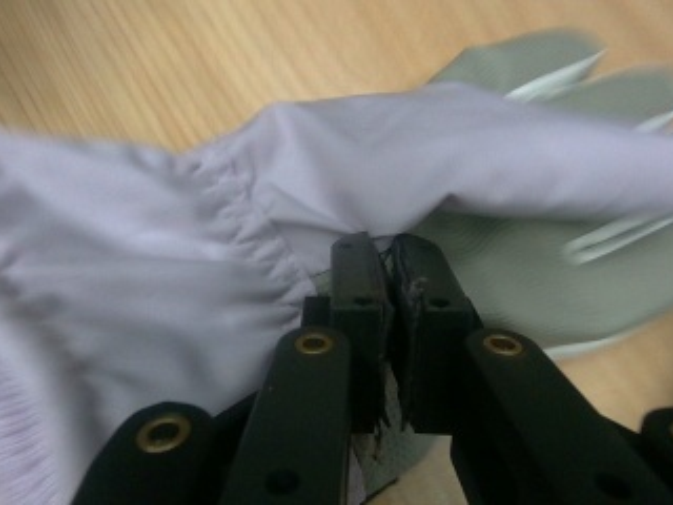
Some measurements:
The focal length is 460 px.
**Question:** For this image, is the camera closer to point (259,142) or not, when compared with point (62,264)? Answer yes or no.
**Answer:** No.

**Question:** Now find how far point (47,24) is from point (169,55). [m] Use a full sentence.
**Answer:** The vector from point (169,55) to point (47,24) has a length of 0.045 m.

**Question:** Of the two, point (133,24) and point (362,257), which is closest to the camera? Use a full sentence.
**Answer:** Of point (133,24) and point (362,257), the lower depth value goes to point (362,257).

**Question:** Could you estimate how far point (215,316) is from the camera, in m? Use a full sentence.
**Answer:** The estimated depth of point (215,316) from the camera is 0.129 m.

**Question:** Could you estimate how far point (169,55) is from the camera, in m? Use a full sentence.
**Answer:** Point (169,55) appears at a camera distance of 0.169 m.

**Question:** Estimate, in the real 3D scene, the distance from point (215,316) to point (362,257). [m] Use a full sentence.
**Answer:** Point (215,316) and point (362,257) sit about 0.052 m from each other.

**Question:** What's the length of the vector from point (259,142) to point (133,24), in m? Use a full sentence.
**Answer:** The estimated distance from point (133,24) to point (259,142) is 0.075 m.

